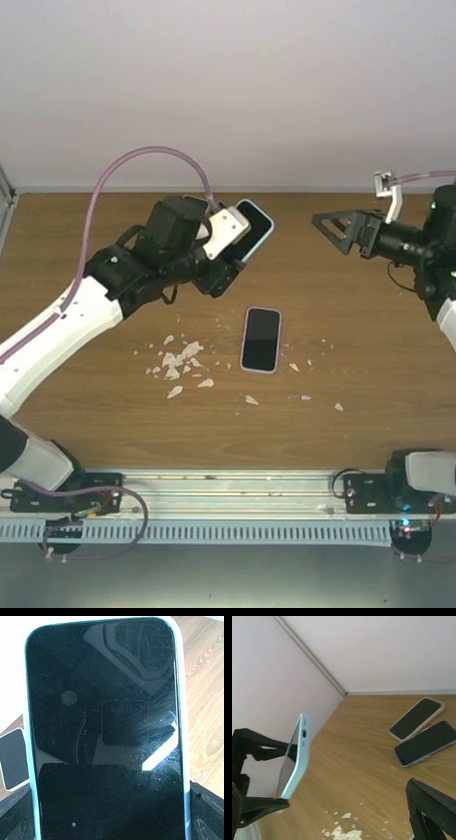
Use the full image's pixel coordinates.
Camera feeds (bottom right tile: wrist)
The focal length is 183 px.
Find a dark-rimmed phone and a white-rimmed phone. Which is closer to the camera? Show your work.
Dark-rimmed phone: at (427, 743), depth ≈ 44.3 cm
White-rimmed phone: at (417, 718), depth ≈ 51.1 cm
Depths: 44.3 < 51.1
Answer: dark-rimmed phone
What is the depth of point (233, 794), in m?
0.086
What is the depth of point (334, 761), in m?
0.657
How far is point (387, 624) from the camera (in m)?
0.475
